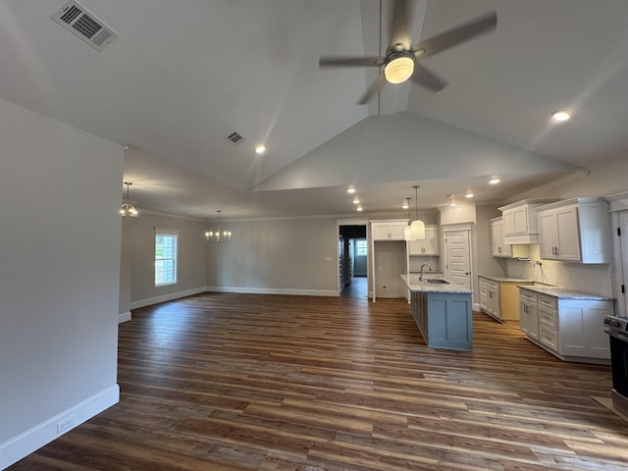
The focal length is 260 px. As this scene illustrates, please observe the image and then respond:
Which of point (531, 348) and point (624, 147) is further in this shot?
point (531, 348)

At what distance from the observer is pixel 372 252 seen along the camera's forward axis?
7699 mm

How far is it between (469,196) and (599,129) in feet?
8.93

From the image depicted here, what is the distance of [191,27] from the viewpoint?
1.93 meters

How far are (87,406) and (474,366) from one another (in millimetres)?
4248

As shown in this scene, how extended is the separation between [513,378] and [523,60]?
11.2ft

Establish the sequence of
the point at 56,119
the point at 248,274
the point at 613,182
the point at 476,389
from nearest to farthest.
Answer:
1. the point at 56,119
2. the point at 476,389
3. the point at 613,182
4. the point at 248,274

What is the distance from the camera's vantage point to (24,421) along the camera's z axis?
191 cm

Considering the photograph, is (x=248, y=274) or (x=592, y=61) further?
(x=248, y=274)

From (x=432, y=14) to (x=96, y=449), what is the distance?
4621 millimetres

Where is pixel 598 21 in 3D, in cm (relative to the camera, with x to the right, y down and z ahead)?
(215, -162, 193)

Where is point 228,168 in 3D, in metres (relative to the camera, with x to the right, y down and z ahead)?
(-1.36, -1.06, 4.03)

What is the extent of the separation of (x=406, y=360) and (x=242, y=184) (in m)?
3.92

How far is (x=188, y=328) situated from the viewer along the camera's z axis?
16.4 feet

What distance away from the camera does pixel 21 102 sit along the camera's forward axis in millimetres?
1888

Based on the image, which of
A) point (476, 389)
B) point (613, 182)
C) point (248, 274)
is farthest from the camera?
point (248, 274)

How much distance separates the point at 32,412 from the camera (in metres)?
1.96

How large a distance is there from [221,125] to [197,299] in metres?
6.33

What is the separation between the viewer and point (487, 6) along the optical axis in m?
2.11

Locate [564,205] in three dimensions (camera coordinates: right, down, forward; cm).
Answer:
(368, -44, 374)

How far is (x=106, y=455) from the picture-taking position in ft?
6.27

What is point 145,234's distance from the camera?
705 cm

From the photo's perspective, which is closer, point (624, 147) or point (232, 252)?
point (624, 147)
